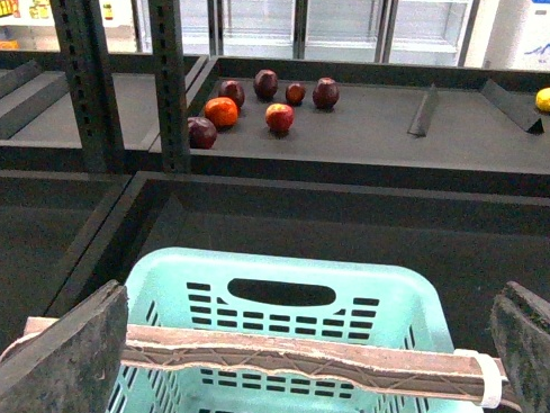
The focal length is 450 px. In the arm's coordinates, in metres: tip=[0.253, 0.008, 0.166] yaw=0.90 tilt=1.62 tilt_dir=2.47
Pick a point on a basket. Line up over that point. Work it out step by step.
Basket: at (403, 285)
Spot straight below the gripper: below the image
Error right in the image ≈ 0.125 m
Error up in the image ≈ 0.258 m
Image right, in the arm's axes = (cos(yaw), sin(yaw)) = (cos(0.90), sin(0.90)) = (0.622, 0.783)
Image up, in the arm's axes = (-sin(yaw), cos(yaw)) = (-0.783, 0.622)
Move = error right × image right + error up × image up = 0.125 × (0.622, 0.783) + 0.258 × (-0.783, 0.622) = (-0.124, 0.258) m
Target = tip + move = (0.253, 0.008) + (-0.124, 0.258) = (0.129, 0.266) m
Distance to move = √((-0.124)² + 0.258²) = 0.286 m
Lined up already (within 0.02 m)? 0.286 ≥ 0.02, so no
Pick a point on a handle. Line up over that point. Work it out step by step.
Handle: at (301, 358)
Spot straight below the gripper: below the image
Error right in the image ≈ 0.011 m
Error up in the image ≈ 0.074 m
Image right, in the arm's axes = (cos(yaw), sin(yaw)) = (cos(0.90), sin(0.90)) = (0.622, 0.783)
Image up, in the arm's axes = (-sin(yaw), cos(yaw)) = (-0.783, 0.622)
Move = error right × image right + error up × image up = 0.011 × (0.622, 0.783) + 0.074 × (-0.783, 0.622) = (-0.051, 0.055) m
Target = tip + move = (0.253, 0.008) + (-0.051, 0.055) = (0.202, 0.063) m
Distance to move = √((-0.051)² + 0.055²) = 0.075 m
Lined up already (within 0.02 m)? 0.075 ≥ 0.02, so no
